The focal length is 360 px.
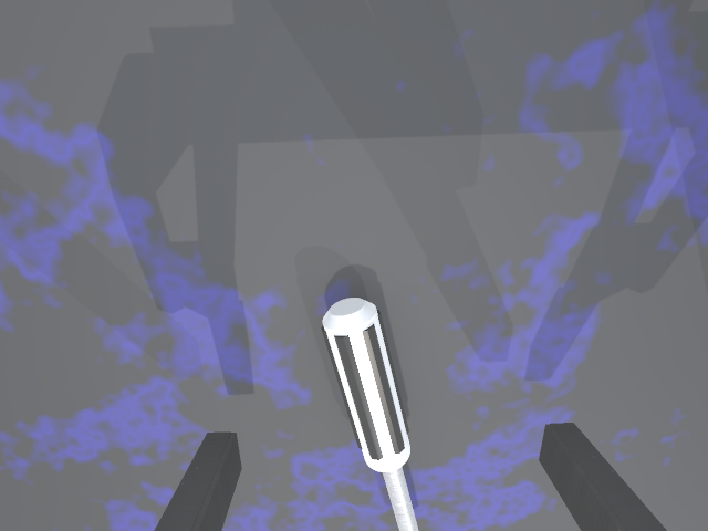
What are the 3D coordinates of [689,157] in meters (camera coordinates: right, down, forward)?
(0.101, -0.032, 0.108)

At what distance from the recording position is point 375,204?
4.32 inches

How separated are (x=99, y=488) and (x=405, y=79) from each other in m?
0.190

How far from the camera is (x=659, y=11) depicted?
0.095m

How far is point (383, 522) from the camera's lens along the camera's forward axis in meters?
0.158

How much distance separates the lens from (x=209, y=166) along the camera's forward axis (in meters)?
0.104

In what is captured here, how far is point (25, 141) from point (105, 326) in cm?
6.0

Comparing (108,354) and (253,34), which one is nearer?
(253,34)

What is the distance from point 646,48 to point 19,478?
260mm

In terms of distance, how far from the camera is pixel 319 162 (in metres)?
0.105

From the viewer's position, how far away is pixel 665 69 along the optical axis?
0.100m

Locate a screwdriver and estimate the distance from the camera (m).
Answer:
[371,395], 0.112 m

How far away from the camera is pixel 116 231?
0.110 m

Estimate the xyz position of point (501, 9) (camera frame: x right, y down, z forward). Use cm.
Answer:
(3.8, -6.7, 9.3)

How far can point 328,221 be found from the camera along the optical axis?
0.365 feet

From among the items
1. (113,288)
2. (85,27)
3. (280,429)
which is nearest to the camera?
(85,27)

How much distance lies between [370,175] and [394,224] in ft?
0.055

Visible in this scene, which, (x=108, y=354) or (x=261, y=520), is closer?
(x=108, y=354)
